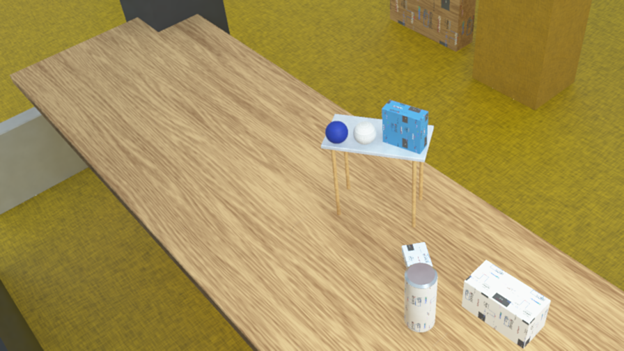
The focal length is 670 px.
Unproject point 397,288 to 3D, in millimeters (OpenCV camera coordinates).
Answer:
(157, 208, 1228)

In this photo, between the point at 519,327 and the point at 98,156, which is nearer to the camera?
the point at 519,327

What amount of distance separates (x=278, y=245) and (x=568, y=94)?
65.15 inches

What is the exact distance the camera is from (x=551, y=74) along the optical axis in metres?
2.422

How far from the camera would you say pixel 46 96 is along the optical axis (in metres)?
1.782

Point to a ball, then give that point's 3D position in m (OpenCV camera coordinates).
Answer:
(364, 132), at (0.095, -0.077, 1.201)

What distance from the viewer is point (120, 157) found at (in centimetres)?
157.2

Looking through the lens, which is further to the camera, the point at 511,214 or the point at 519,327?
the point at 511,214

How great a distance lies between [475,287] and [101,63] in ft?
4.118

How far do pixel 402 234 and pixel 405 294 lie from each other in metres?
0.229

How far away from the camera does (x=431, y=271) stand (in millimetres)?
1083

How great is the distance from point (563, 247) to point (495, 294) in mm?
1012

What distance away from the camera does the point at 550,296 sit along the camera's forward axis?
3.888 feet

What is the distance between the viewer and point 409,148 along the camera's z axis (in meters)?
1.204

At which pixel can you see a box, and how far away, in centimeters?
[404,126], 117.4 centimeters

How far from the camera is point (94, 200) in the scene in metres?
2.353

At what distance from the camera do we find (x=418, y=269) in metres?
1.087

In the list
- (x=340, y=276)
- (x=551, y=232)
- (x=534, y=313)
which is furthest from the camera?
(x=551, y=232)

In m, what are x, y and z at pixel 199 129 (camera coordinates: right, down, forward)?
(-0.273, -0.111, 1.619)
